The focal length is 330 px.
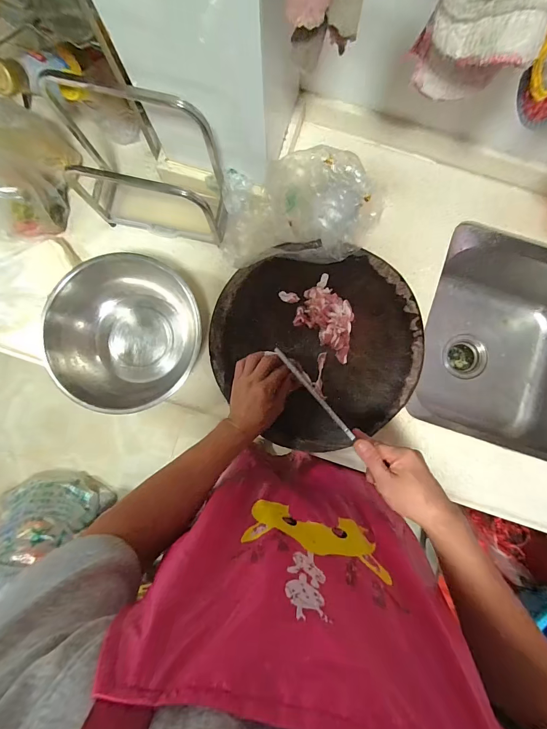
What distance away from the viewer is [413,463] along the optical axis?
0.41 metres

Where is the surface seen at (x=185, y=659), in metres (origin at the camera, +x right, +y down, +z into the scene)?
(-0.051, 0.171, 0.193)

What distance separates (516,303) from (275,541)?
2.869ft

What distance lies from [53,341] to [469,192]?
799mm

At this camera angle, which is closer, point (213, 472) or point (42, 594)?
point (42, 594)

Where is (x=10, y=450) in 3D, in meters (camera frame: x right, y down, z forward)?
(-1.169, 0.380, 1.479)

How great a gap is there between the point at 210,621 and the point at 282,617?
48mm

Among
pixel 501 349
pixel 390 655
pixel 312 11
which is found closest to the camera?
pixel 390 655

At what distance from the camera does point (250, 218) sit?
2.148ft

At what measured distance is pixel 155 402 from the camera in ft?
1.76

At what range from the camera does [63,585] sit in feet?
0.91

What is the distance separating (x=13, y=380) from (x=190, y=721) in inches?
64.58

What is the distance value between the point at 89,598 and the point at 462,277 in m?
0.91

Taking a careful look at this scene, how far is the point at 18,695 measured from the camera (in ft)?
0.58

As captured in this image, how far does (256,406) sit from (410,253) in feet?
1.40

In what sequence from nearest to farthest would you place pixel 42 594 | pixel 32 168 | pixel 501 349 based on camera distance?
pixel 42 594 → pixel 32 168 → pixel 501 349

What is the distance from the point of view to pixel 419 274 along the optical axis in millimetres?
631

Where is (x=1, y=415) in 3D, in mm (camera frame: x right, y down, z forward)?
(-1184, 221, 1447)

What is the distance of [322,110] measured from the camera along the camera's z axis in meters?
0.62

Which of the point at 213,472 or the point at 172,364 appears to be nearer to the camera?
the point at 213,472

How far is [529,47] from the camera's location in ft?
0.88

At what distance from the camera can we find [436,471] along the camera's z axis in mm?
594

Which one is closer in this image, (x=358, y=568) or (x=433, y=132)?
(x=358, y=568)
